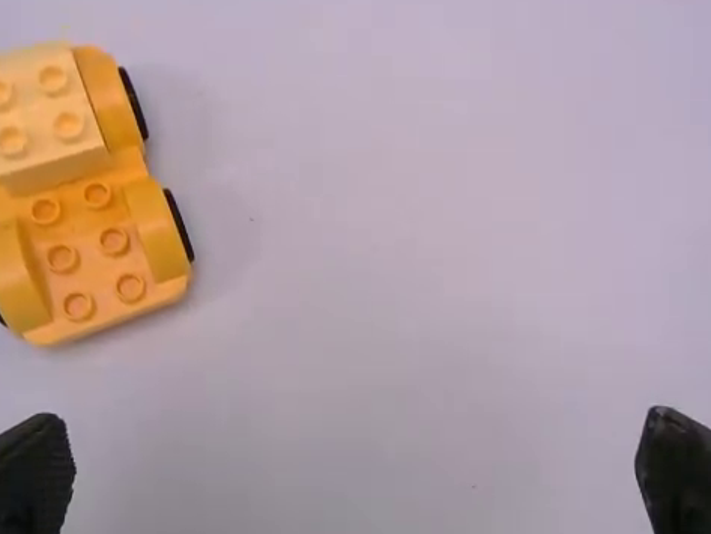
Which image half, right or left, should the arm drop a lid in so it shares a side with the car?
Left
Which sideways error, right or left from the camera's view, does the car have when the gripper is the reference?
Left
Reading the image line by line, starting at the top like a page of text, which of the yellow brick @ (27, 97) or the car comes earlier?
The yellow brick
Suppose a robot must pull the yellow brick @ (27, 97), not push it, so it ends up further off-centre in the image. Which side of the yellow brick @ (27, 97) should the gripper hold, right or left?
Left
